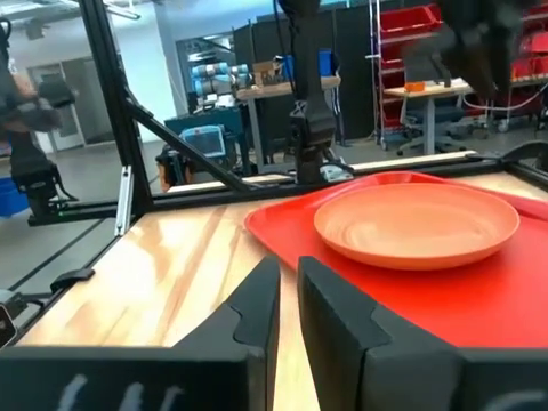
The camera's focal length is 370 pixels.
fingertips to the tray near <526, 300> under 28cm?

Nope.

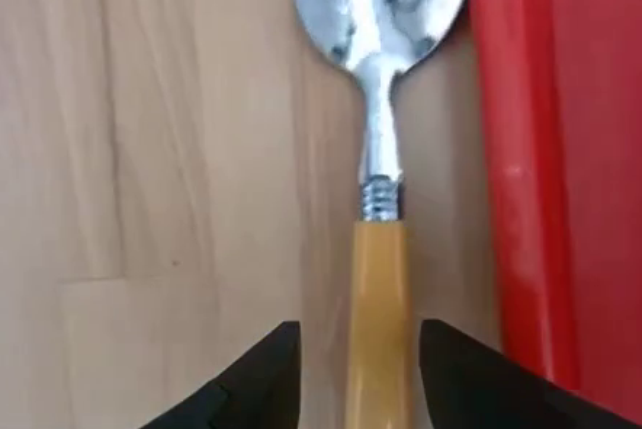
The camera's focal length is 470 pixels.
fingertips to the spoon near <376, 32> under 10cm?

Yep.

